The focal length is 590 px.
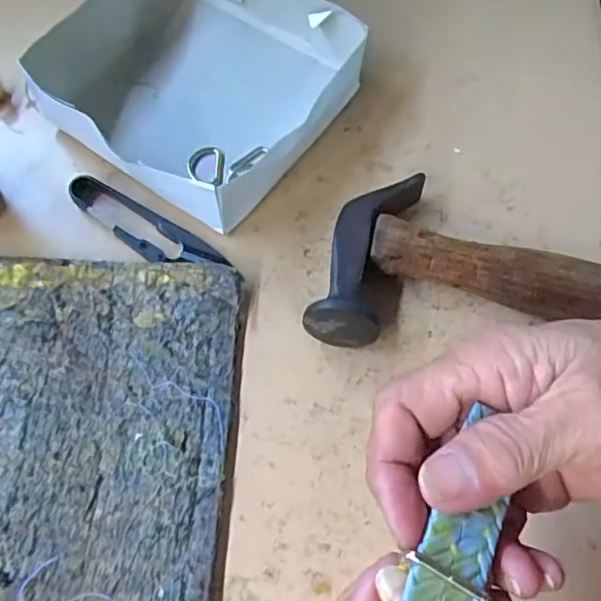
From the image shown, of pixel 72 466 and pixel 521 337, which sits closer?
pixel 521 337

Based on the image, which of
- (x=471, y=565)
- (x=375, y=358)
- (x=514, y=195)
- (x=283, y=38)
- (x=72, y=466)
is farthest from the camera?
(x=283, y=38)

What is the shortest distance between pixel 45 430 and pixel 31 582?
5.9 centimetres

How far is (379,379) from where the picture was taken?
270mm

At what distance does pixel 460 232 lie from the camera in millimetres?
305

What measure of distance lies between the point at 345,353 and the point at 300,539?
0.083m

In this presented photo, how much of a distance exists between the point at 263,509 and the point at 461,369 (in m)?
0.118

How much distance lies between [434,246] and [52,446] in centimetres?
19.1

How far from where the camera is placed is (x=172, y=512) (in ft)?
0.787

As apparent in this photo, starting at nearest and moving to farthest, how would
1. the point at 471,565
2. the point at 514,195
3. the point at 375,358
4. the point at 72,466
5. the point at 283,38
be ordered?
1. the point at 471,565
2. the point at 72,466
3. the point at 375,358
4. the point at 514,195
5. the point at 283,38

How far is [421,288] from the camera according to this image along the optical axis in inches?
11.32

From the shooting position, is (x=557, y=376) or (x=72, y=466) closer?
(x=557, y=376)

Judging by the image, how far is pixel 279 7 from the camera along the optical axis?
1.101 feet

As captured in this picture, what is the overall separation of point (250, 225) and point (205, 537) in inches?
5.91

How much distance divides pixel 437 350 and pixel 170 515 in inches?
5.48

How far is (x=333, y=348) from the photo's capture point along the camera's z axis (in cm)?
27.5

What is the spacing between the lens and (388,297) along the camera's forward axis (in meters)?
0.287

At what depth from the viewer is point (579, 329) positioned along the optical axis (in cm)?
16.6

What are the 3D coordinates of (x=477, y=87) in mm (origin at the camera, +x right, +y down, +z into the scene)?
(104, -125, 345)

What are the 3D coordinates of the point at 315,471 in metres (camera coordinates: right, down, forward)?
(0.006, 0.073, 0.252)

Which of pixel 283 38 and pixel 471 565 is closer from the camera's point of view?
pixel 471 565

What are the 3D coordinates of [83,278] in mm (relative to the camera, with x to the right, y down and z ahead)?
(-105, -11, 283)

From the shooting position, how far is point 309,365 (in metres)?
0.272
